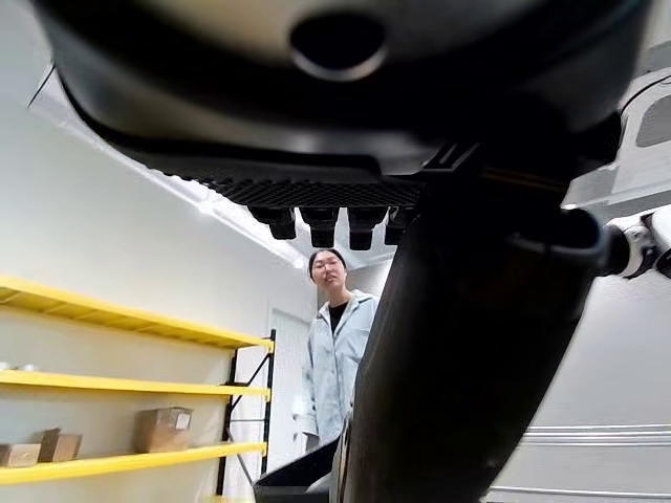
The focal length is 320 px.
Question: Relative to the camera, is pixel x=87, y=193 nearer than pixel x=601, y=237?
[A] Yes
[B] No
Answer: [B]

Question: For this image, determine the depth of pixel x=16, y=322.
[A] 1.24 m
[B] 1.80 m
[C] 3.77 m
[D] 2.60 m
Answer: [A]

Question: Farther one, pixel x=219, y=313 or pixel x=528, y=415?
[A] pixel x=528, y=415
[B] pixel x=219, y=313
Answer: [B]

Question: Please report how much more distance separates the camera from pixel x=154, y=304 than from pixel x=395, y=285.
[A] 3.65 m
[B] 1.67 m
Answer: [B]

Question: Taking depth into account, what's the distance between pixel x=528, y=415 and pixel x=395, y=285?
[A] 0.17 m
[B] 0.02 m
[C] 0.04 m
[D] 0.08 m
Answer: [C]

